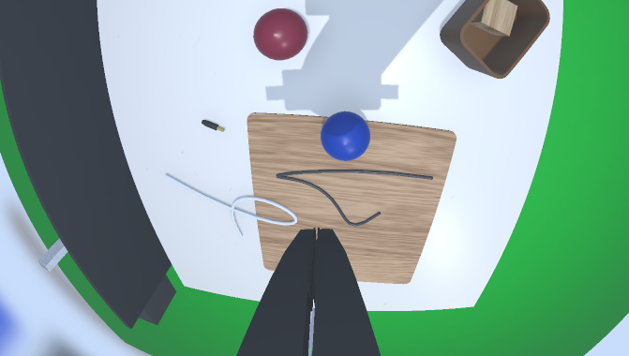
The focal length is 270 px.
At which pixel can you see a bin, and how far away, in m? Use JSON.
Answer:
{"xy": [491, 44], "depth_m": 0.246}

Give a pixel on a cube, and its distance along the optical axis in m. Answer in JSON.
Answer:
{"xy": [497, 16], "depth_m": 0.199}

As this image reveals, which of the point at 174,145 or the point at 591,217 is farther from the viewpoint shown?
the point at 591,217

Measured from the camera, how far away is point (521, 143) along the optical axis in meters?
0.300

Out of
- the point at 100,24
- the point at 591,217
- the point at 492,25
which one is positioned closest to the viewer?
the point at 492,25

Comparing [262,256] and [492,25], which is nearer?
[492,25]

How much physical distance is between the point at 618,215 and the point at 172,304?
3893mm

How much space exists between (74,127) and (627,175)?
2.531 m

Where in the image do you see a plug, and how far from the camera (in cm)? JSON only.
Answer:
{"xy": [212, 126], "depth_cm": 35.4}

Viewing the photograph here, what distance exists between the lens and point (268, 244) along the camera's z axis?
45.9cm

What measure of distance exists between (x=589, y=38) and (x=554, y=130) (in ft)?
1.671

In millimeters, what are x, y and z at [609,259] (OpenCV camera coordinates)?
(2502, 716, 1208)

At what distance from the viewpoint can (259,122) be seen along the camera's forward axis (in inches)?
13.68

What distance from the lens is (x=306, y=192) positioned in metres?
0.391

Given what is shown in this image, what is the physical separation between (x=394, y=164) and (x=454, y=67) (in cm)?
14.9

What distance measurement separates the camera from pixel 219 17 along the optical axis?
285 millimetres

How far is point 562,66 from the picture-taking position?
75.4cm

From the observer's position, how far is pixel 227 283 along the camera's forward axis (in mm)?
550

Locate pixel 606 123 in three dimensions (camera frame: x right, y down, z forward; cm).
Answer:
(155.1, -29.1, 79.5)

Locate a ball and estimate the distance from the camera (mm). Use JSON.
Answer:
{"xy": [345, 136], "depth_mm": 280}

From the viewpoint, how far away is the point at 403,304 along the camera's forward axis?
1.642 feet
